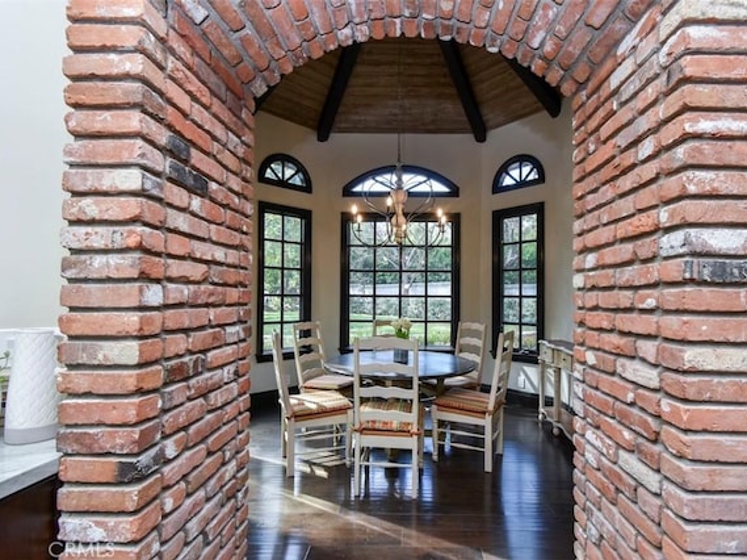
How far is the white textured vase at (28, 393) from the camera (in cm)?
123.9
